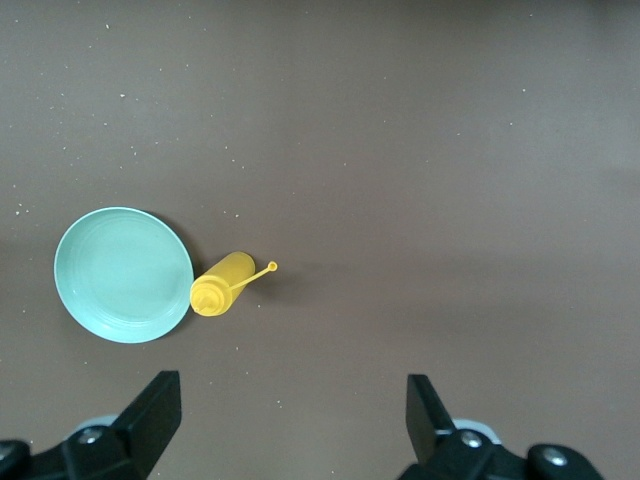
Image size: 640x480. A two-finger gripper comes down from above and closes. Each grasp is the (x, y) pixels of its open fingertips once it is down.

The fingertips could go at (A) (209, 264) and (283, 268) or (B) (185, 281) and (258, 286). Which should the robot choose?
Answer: B

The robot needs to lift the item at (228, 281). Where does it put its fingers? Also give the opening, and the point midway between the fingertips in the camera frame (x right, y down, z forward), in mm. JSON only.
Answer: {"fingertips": [[218, 256], [222, 321]], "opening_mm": 77, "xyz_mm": [-116, 55, 441]}

